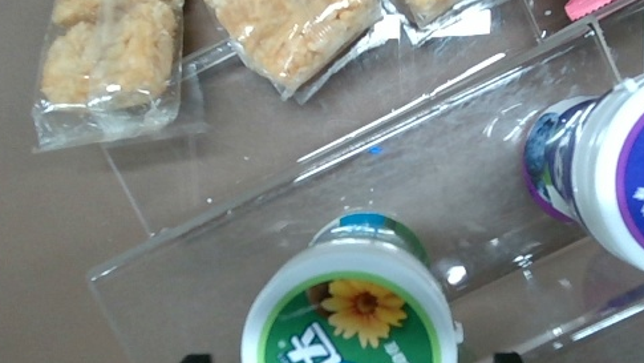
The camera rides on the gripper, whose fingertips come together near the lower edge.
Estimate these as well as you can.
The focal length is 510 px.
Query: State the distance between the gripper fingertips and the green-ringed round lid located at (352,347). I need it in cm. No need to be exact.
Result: around 3 centimetres
